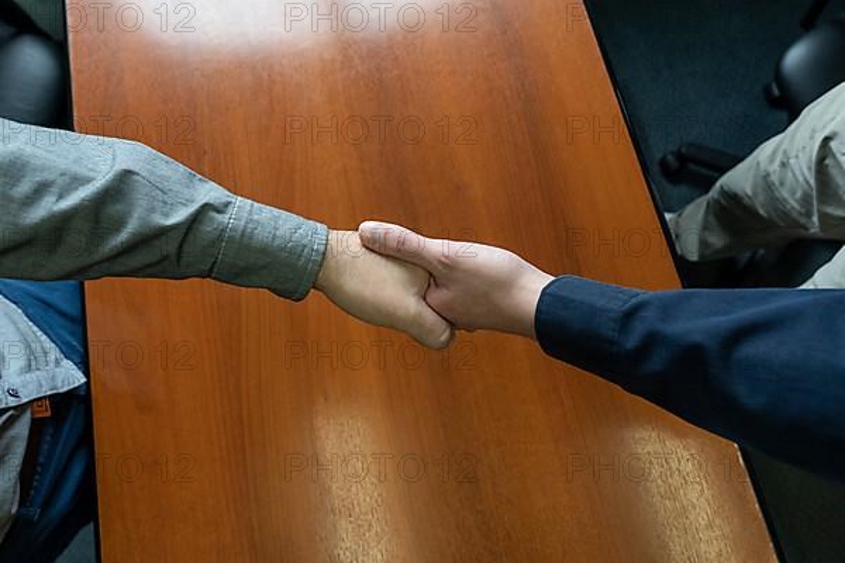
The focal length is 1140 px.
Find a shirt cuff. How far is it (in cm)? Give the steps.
Pixel: (271, 249)
Edges: (223, 239), (321, 262)
Span in pixels = sqrt((321 - 223)**2 + (262 - 239)**2) = 101 px
True span ~ 7.6 cm
Distance = focal length * true span / span in pixels = 1140 * 7.6 / 101 = 85.8 cm
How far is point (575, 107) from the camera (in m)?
0.948
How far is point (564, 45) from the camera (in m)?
0.969
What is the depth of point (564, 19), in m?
0.979
